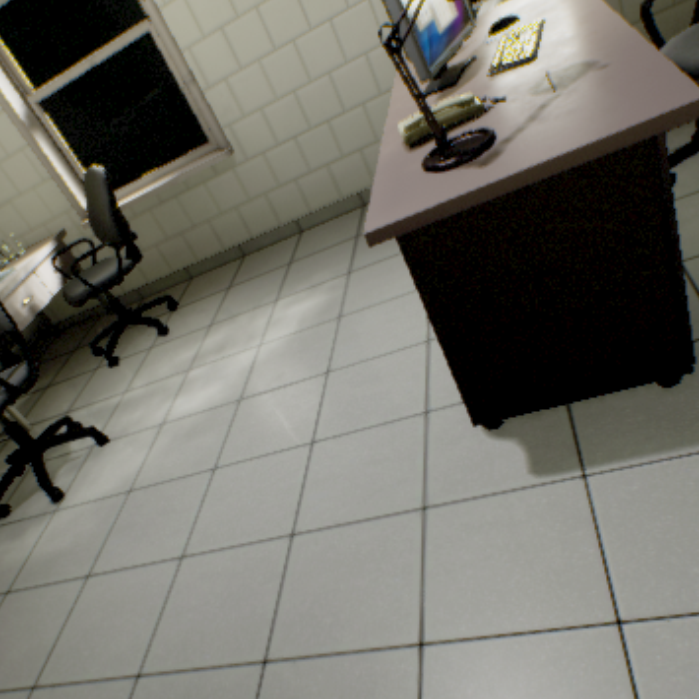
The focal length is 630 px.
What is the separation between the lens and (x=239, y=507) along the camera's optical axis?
2.47m

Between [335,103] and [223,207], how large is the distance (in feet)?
3.57

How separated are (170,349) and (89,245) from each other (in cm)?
152

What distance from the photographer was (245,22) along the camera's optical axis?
4.14 meters

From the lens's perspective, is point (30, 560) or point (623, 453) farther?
point (30, 560)

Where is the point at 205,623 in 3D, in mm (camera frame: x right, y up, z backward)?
(-498, -945, -2021)

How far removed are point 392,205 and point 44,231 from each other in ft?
13.6

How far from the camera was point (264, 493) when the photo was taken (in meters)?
2.48

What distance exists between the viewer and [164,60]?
174 inches

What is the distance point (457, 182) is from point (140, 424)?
2.40 meters

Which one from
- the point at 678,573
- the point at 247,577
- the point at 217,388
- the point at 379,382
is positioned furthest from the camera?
the point at 217,388

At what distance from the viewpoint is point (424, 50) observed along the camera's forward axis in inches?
94.5

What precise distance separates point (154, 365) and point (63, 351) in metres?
1.55

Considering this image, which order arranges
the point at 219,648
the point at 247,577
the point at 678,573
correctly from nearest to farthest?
the point at 678,573
the point at 219,648
the point at 247,577

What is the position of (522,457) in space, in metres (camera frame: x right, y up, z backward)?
(0.56, -0.37, -2.07)

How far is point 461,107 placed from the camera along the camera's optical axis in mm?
2091

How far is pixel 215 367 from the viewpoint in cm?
363

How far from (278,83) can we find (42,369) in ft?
9.32

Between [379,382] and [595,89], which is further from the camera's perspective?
[379,382]

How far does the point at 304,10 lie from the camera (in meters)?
4.08

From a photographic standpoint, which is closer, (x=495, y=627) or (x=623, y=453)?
(x=495, y=627)

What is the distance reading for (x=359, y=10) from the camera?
406cm

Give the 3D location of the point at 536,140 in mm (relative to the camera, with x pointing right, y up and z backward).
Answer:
(466, 511, -1741)
